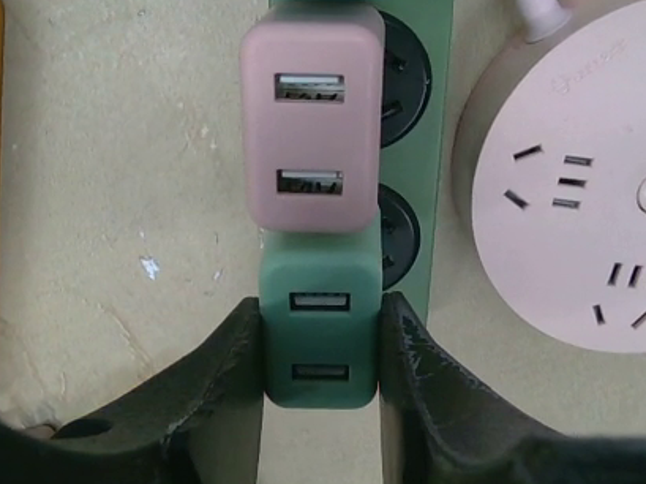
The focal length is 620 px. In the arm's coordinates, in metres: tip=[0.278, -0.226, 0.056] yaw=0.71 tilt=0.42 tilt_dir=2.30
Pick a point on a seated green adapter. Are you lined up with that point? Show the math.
Seated green adapter: pixel (323, 280)
Spot straight below the gripper: (335, 207)
Gap right in the image ≈ 0.001 m
Gap up in the image ≈ 0.019 m (measured parallel to the ground, though from here the point appears below the landing spot)
Image right, in the arm's axes = (cos(yaw), sin(yaw)) = (cos(0.71), sin(0.71)) = (0.758, 0.652)
Image up, in the arm's axes = (-sin(yaw), cos(yaw)) = (-0.652, 0.758)
Move = gap right × image right + gap up × image up = 0.001 × (0.758, 0.652) + 0.019 × (-0.652, 0.758) = (-0.012, 0.015) m
New position = tip + move = (0.278, -0.226) + (-0.012, 0.015) = (0.266, -0.211) m
Length of the move = √((-0.012)² + 0.015²) = 0.019 m
Lined up (within 0.02 m)? 0.019 < 0.02, so yes
